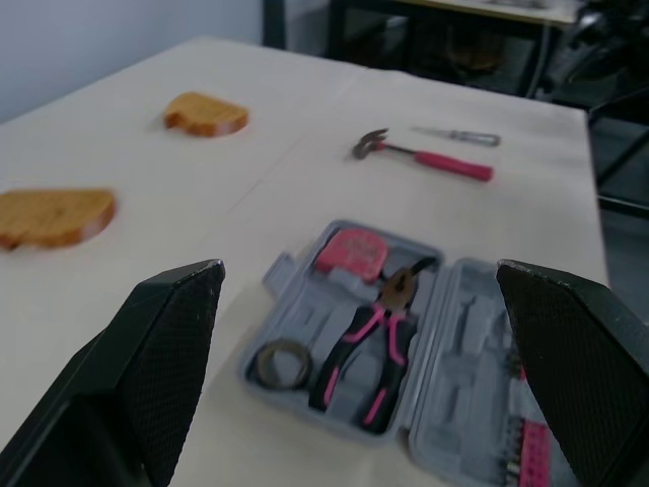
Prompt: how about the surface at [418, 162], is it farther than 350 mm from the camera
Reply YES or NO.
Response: YES

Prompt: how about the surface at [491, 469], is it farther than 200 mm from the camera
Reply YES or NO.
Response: YES

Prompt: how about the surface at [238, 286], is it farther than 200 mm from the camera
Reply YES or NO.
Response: YES

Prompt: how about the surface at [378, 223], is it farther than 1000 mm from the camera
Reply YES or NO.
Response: NO

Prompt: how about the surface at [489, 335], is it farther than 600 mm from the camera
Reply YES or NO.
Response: NO

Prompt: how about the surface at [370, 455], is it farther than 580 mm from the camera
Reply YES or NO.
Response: NO

